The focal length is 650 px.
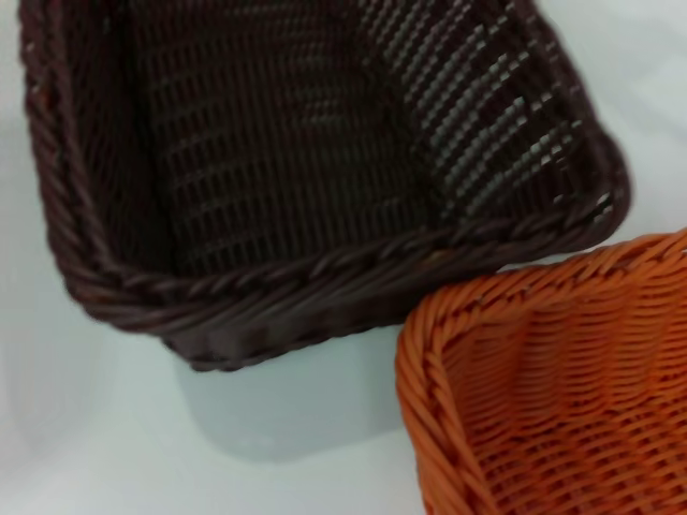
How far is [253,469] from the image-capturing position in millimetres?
276

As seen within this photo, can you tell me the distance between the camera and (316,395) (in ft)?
0.974

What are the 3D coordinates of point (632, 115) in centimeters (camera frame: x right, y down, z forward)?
(17.4, -8.9, 40.6)

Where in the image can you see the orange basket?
(559, 387)

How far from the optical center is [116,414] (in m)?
0.270

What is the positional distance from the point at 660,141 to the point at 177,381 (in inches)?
12.32

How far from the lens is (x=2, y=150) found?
32.1cm

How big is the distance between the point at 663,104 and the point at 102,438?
37.4 cm

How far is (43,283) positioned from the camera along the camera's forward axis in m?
0.292

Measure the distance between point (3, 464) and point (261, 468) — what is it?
9.9 centimetres

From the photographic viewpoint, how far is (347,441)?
0.290 metres

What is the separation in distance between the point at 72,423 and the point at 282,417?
86 mm

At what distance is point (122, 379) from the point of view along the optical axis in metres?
0.278

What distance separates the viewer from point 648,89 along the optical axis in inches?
16.49

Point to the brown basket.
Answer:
[267, 161]

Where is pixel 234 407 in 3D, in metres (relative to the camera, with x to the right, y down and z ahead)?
(-0.051, 0.065, 0.286)
